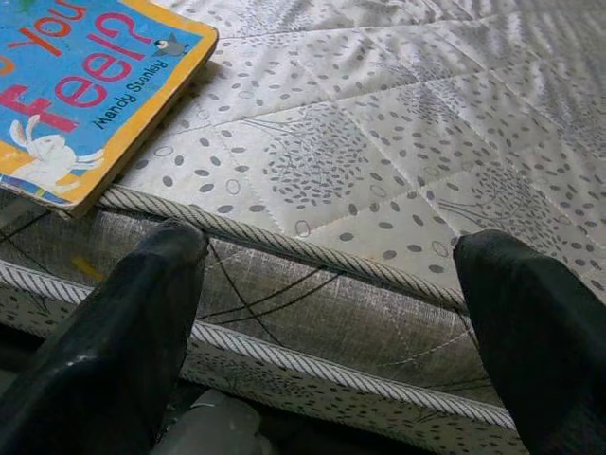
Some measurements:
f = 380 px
> the point at (179,177) further than 12 cm from cam
Yes.
> Is it the point at (481,328) or the point at (478,175) that's closer to the camera?
point at (481,328)
> Tell me the distance from the viewpoint to the point at (519,409). Use centimetres.
7.6
> In three-dimensional space, how far apart are the point at (478,175) and the point at (481,328) in centimetres?
21.7
> How far off is the point at (251,27) from whoever took this picture in centimetres?
33.7
> What's the distance from my viewpoint to the point at (246,191) in centimetres?
22.5
> Camera distance of the point at (249,193) in centimetres?
22.4
